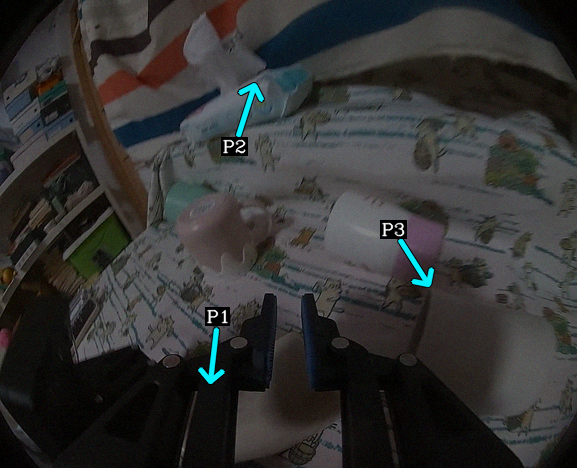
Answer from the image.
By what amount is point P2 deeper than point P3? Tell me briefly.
3.0 centimetres more distance.

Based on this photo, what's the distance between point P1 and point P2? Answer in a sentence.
It's about 29.3 centimetres.

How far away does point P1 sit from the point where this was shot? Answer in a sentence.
It's roughly 5.7 centimetres from the lens.

